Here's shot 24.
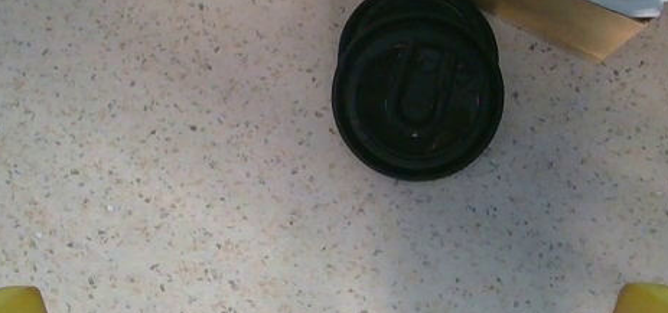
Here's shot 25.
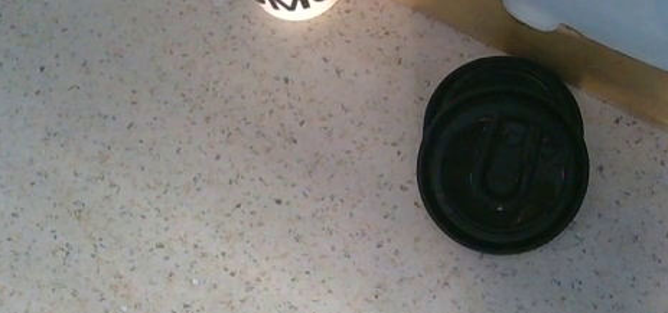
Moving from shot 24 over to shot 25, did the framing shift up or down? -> Up.
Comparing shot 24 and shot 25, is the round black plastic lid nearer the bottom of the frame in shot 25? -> Yes.
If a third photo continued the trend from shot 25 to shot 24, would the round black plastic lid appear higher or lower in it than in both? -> Higher.
